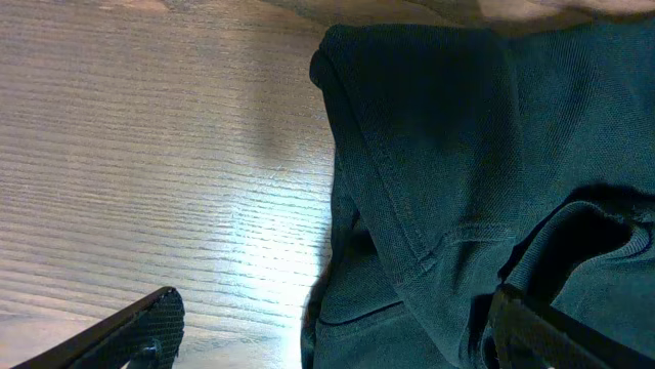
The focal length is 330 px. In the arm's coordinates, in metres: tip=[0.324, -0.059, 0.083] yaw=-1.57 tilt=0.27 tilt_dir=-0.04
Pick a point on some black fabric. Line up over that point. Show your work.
Black fabric: at (494, 127)
Where the gripper would land: (326, 214)
Error right in the image ≈ 0.073 m
Error up in the image ≈ 0.049 m
Image right, in the arm's axes = (cos(yaw), sin(yaw)) = (cos(-1.57), sin(-1.57)) = (0.001, -1.000)
Image up, in the arm's axes = (-sin(yaw), cos(yaw)) = (1.000, 0.001)
Move = error right × image right + error up × image up = 0.073 × (0.001, -1.000) + 0.049 × (1.000, 0.001) = (0.049, -0.073) m
Target = tip + move = (0.324, -0.059) + (0.049, -0.073) = (0.373, -0.132) m
Length of the move = √(0.049² + (-0.073)²) = 0.088 m
Lined up already (within 0.02 m)? 0.088 ≥ 0.02, so no
